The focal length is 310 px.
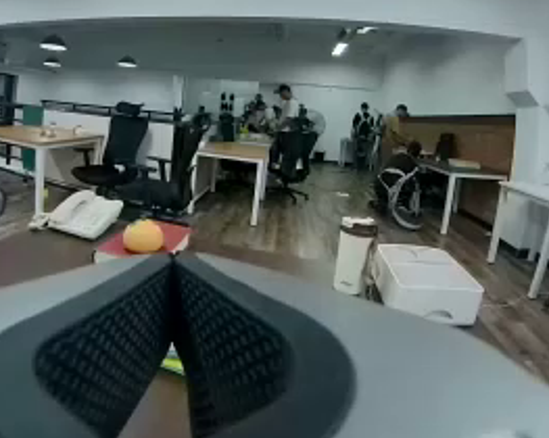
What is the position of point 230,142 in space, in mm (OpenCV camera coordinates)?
(-574, -1016, 4197)

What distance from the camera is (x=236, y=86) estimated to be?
16.506ft

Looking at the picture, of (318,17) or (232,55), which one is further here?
(232,55)

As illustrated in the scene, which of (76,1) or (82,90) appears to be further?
(82,90)

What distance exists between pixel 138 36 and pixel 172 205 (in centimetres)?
367.8

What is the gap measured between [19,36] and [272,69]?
15.680 feet

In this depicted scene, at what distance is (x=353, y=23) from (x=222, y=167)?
280.5 cm

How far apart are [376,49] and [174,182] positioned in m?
4.758

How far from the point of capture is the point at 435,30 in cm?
276.7

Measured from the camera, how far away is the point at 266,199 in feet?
15.094

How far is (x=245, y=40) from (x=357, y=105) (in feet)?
7.883

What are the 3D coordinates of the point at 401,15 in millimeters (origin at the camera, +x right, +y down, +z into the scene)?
(1358, -1825, 2648)

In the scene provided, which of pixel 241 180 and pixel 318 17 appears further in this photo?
pixel 241 180

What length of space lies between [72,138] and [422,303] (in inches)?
119.44

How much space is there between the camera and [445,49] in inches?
165.16

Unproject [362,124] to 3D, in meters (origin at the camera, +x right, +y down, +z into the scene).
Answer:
(1.671, -1.656, 5.770)

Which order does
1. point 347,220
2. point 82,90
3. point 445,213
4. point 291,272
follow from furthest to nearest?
1. point 82,90
2. point 445,213
3. point 291,272
4. point 347,220

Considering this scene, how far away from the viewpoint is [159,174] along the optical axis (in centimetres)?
288.3

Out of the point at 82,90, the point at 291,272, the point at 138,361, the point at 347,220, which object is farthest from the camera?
the point at 82,90

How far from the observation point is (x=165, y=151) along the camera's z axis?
300.7 cm

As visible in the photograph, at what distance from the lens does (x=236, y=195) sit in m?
4.579

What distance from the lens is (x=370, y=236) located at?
0.767 m

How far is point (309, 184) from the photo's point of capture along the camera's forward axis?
5767 mm
